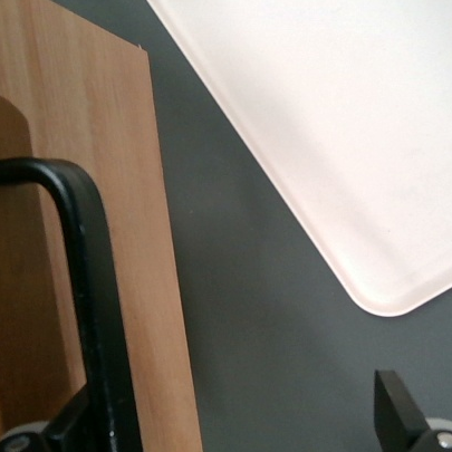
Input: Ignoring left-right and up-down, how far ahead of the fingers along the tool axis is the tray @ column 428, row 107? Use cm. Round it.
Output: 20 centimetres.
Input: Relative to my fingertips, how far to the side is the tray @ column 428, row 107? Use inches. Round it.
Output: 5 inches to the right.
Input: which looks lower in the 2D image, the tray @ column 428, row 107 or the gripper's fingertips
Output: The gripper's fingertips.
